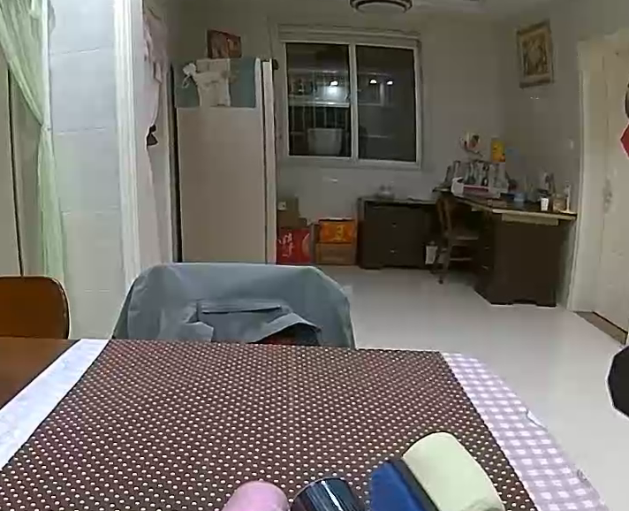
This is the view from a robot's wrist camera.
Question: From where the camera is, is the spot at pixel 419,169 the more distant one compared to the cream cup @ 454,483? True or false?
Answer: True.

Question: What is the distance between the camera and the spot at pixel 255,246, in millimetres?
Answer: 4147

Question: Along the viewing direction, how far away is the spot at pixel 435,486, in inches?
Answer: 18.3

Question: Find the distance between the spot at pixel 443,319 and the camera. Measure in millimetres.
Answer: 3602

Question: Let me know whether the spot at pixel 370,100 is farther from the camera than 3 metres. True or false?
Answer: True.

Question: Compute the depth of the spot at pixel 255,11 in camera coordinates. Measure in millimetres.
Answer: 4876

